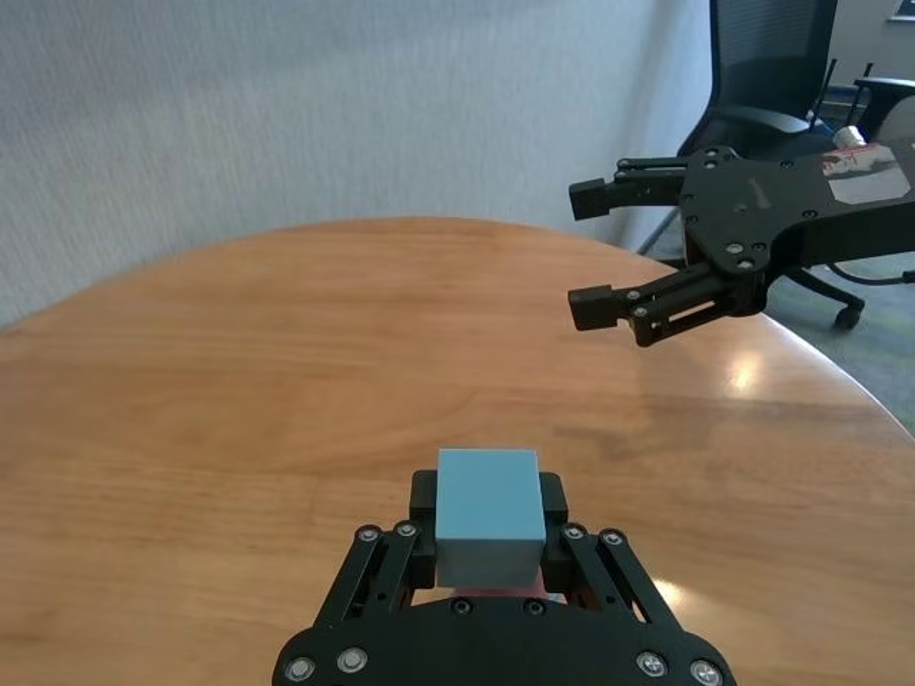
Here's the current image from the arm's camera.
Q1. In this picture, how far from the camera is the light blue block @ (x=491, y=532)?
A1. 5.8 inches

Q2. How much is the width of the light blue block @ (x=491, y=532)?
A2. 1.1 inches

